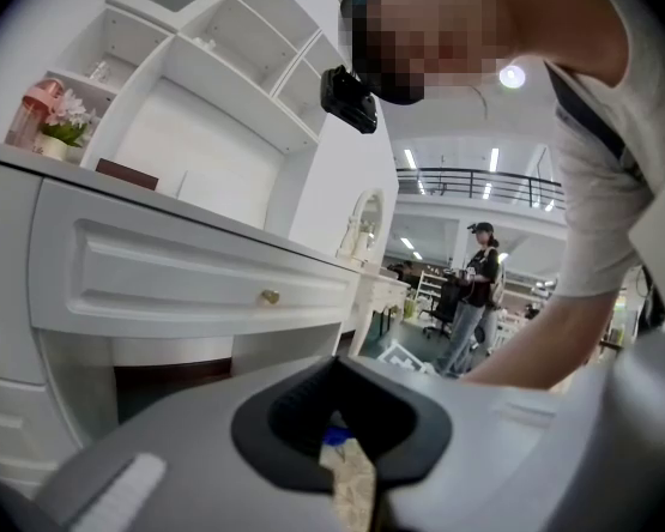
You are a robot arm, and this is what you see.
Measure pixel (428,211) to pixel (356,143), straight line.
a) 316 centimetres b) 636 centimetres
a)
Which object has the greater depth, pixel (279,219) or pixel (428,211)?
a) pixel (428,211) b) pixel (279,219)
a)
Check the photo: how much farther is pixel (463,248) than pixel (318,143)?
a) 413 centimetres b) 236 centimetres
b)
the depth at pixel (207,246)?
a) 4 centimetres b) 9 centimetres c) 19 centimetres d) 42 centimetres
c)
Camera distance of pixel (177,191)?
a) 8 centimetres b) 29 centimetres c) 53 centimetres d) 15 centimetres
c)
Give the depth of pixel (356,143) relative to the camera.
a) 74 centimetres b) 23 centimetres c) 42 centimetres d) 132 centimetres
d)
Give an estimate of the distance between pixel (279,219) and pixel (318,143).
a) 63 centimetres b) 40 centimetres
b)
